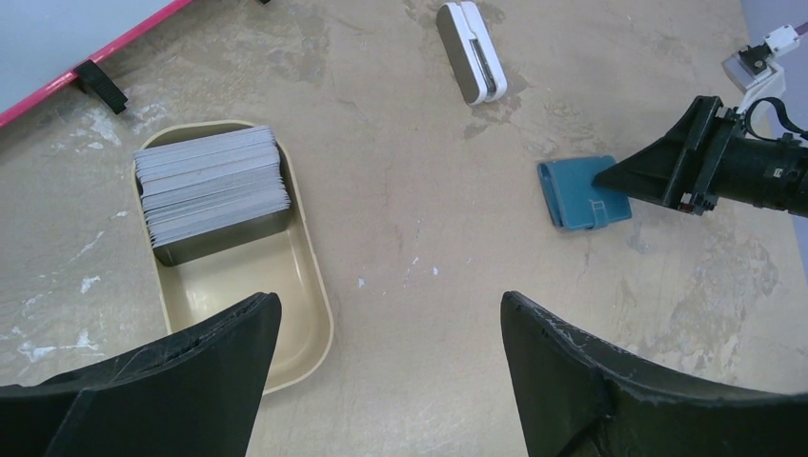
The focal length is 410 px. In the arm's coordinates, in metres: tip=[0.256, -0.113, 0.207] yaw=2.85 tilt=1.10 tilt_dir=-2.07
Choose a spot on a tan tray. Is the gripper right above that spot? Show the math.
Tan tray: at (268, 266)
Where the gripper would land: (306, 316)
Gap right in the image ≈ -0.032 m
Gap up in the image ≈ 0.038 m
Image right, in the arm's axes = (cos(yaw), sin(yaw)) = (cos(2.85), sin(2.85)) = (-0.958, 0.287)
Image up, in the arm's axes = (-sin(yaw), cos(yaw)) = (-0.287, -0.958)
Move = gap right × image right + gap up × image up = -0.032 × (-0.958, 0.287) + 0.038 × (-0.287, -0.958) = (0.020, -0.046) m
Goal = tip + move = (0.256, -0.113) + (0.020, -0.046) = (0.276, -0.159) m
Distance to move = √(0.020² + (-0.046)²) = 0.050 m
Lined up (within 0.02 m)? 0.050 ≥ 0.02, so no
